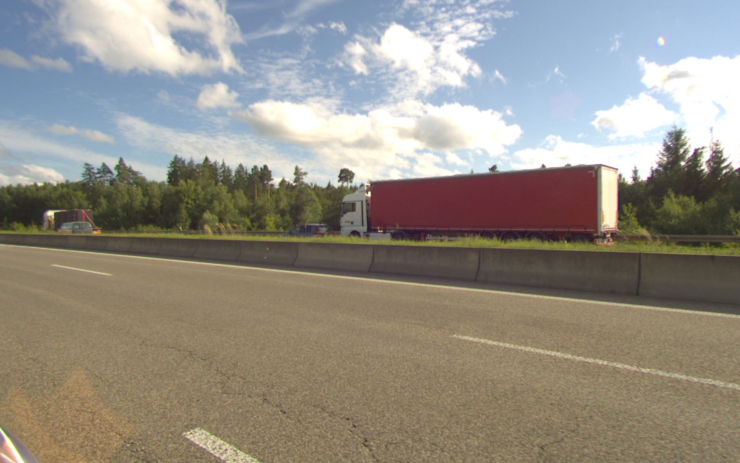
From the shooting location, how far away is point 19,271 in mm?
15940

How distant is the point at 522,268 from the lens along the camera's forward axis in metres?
10.5

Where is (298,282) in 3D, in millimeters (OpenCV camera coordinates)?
(-1772, 1226, 11667)

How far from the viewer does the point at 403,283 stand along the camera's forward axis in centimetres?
1120

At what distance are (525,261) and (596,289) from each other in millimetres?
1673

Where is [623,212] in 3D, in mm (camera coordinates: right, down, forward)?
(10647, -772, 19256)

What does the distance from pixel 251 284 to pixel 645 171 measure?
53.3 feet

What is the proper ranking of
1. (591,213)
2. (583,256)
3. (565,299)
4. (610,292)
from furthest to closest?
(591,213) > (583,256) > (610,292) > (565,299)

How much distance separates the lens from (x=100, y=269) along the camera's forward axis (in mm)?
16232

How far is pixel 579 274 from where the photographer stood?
964 centimetres

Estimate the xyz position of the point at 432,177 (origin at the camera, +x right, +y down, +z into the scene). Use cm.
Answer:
(354, -296, 2576)

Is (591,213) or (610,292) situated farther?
(591,213)

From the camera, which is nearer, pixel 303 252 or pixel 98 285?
pixel 98 285

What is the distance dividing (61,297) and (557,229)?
18.8 metres

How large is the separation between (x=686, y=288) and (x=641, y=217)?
11.9m

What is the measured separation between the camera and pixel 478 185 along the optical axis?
938 inches

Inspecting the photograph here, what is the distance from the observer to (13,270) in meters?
16.3

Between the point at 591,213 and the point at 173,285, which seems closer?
the point at 173,285

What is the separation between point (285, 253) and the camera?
53.8 ft

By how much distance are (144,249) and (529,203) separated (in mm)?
19357

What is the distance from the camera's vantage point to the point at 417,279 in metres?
11.8

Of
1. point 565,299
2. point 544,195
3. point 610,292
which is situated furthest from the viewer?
point 544,195

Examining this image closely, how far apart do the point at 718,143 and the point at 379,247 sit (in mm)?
69325
